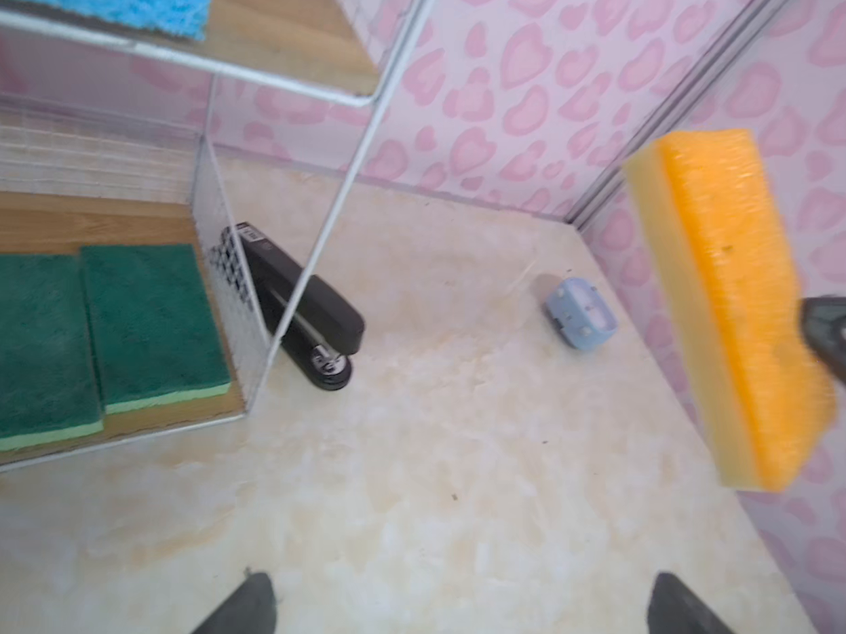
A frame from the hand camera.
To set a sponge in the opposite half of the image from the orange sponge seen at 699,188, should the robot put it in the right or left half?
Left
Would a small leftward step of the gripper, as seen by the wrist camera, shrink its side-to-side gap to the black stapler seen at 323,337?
Yes
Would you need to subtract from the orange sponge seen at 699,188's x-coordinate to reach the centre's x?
Yes
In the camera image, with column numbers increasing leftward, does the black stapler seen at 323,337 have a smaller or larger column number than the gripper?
Larger
